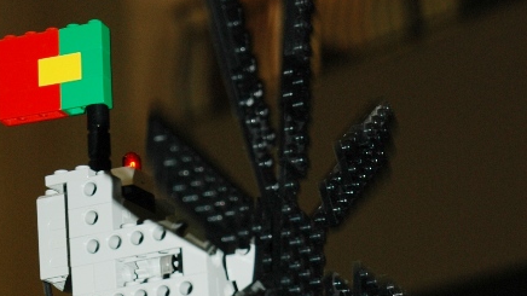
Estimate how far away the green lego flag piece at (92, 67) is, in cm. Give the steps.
Endpoints: (75, 23), (79, 114)
Actual size ≈ 3.2 cm
Size in pixels = √((79 − 75)² + (114 − 23)²) = 91 px
Focal length ≈ 2060 px
Distance from the camera = focal length × actual size / size in pixels = 2060 × 3.2 / 91 = 72.4 cm
